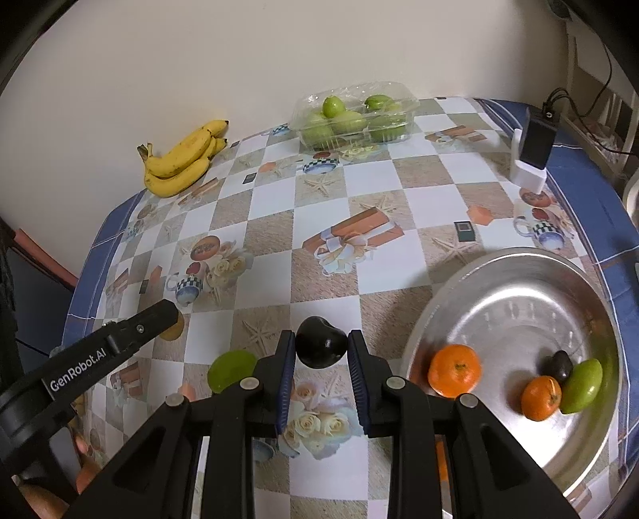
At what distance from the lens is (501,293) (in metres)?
0.173

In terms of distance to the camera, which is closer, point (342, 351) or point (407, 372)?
point (342, 351)

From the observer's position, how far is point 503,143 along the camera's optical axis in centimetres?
27.2

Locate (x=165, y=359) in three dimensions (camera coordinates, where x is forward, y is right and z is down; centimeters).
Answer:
(24.3, -19.3, 12.2)

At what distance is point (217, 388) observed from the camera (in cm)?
16.2

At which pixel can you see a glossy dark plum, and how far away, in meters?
[320,348], 0.115 meters

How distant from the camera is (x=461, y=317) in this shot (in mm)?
176

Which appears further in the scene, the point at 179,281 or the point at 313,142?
the point at 313,142

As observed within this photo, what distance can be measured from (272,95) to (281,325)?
1.392 feet

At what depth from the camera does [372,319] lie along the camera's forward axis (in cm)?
20.6

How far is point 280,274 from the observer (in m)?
0.257

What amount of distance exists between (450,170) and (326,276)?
0.210 metres

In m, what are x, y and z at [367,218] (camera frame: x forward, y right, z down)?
(0.263, 0.052, -0.045)

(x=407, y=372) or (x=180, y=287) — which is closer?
(x=407, y=372)

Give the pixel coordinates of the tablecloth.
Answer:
(412, 200)

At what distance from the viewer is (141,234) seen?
406 mm

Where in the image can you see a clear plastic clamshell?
(356, 116)

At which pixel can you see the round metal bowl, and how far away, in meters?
(520, 280), 0.167 meters

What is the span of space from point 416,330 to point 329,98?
38.4 centimetres

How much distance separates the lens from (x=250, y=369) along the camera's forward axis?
184 mm

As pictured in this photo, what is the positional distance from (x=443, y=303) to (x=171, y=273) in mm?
345
